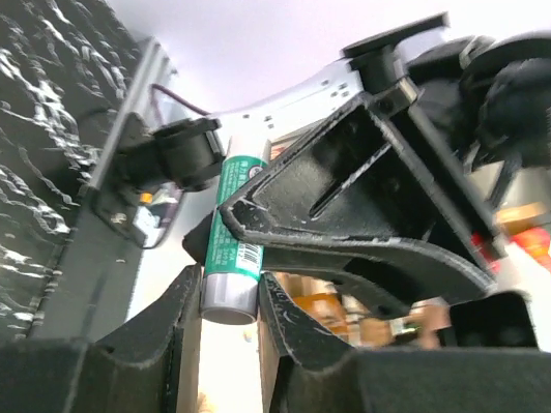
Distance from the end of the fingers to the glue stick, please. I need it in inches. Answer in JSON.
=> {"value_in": 0.8}
